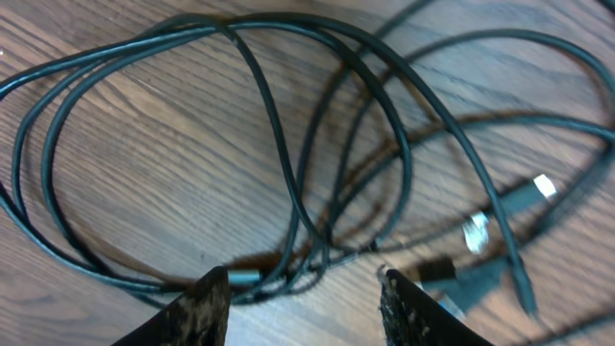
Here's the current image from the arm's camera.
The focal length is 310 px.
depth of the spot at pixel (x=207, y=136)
About 16.4 centimeters.

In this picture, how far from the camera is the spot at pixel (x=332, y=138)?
Somewhere near 15.8 centimeters.

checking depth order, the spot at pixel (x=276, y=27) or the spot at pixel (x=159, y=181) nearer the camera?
The spot at pixel (x=276, y=27) is closer.

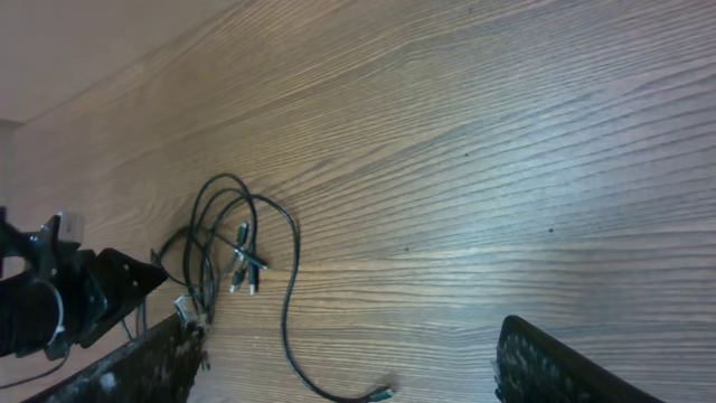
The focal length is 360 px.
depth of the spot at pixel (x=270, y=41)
About 48.0 centimeters.

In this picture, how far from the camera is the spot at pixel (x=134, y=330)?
Somewhere near 57.7 centimeters.

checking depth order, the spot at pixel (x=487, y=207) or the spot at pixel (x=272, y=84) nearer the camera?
The spot at pixel (x=487, y=207) is closer.

